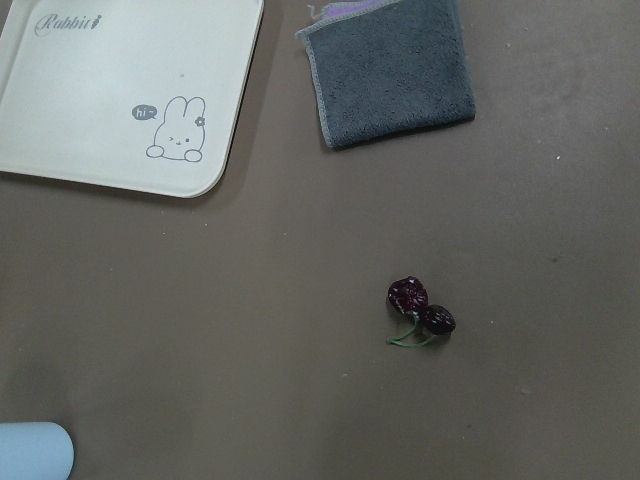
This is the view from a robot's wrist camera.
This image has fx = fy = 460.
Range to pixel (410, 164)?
37 centimeters
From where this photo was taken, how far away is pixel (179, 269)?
40 centimeters
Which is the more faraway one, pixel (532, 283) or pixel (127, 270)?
pixel (127, 270)
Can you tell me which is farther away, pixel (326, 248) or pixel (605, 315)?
pixel (326, 248)
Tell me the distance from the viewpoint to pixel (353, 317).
36 centimeters
